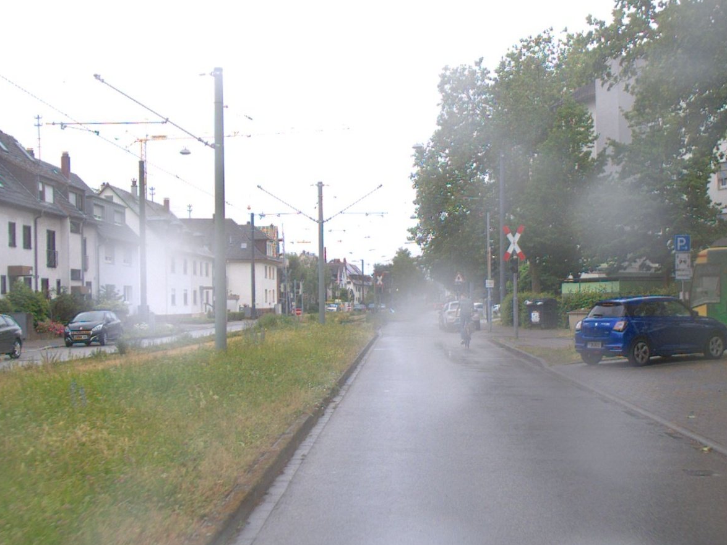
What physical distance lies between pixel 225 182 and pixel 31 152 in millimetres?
52484

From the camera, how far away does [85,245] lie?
64552 millimetres

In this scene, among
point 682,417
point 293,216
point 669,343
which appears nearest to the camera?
point 682,417

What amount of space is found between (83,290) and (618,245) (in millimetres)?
34043

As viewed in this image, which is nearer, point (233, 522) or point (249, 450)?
point (233, 522)

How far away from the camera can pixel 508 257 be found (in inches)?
1430

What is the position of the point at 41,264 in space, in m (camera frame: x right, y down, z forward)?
(-18.51, -0.41, 58.46)

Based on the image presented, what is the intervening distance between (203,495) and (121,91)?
2010 centimetres

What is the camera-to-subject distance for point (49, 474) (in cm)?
727

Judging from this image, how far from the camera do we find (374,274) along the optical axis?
77.3 meters

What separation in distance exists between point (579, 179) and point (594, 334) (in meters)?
29.5

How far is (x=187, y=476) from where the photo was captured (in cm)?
758

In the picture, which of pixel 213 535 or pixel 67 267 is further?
pixel 67 267

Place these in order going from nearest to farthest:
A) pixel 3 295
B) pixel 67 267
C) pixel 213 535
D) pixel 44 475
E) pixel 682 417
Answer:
pixel 213 535 < pixel 44 475 < pixel 682 417 < pixel 3 295 < pixel 67 267

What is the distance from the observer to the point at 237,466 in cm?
825

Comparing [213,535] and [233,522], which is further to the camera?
[233,522]

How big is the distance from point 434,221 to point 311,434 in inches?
2553

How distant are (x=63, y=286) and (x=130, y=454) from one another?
56.5 m

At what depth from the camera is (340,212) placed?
49798 mm

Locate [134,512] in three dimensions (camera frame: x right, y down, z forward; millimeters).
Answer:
(-1410, 1413, 6200)

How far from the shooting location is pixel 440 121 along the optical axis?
73.4m

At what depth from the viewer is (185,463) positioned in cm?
780

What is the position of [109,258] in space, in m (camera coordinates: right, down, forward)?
(-18.07, -0.93, 72.25)
